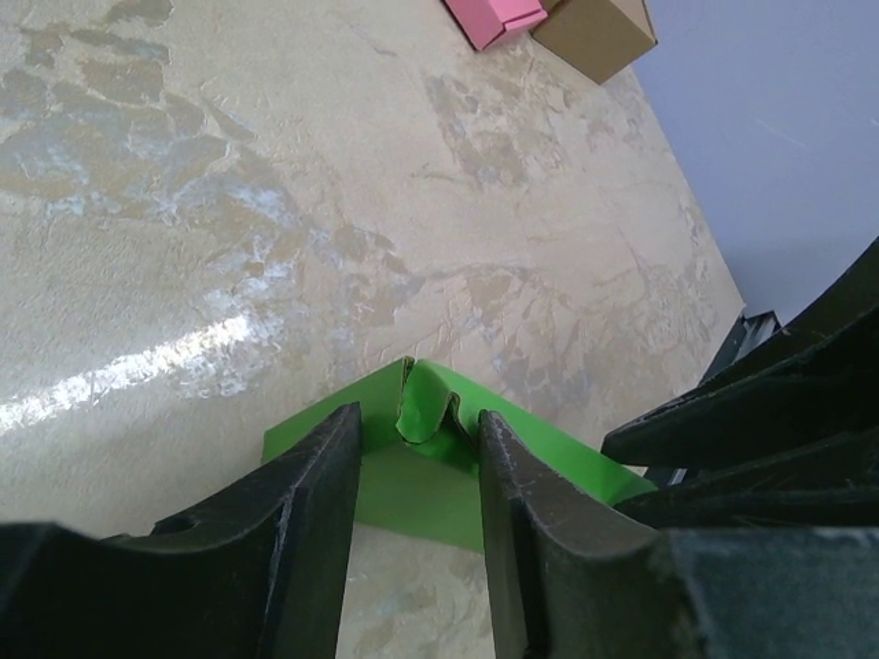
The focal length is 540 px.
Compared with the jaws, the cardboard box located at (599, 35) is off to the right.
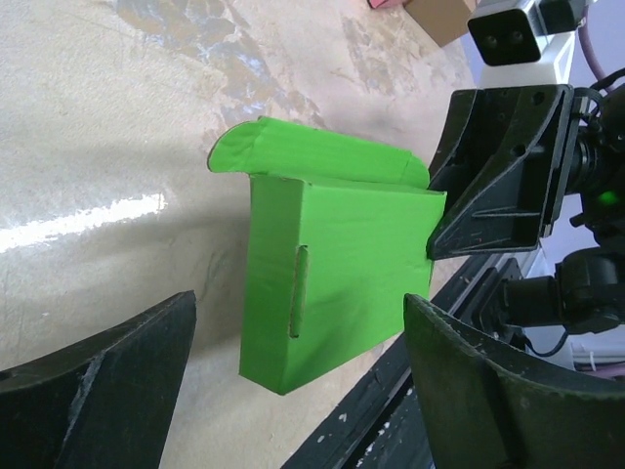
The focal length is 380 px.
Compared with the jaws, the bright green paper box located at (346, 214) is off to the right.
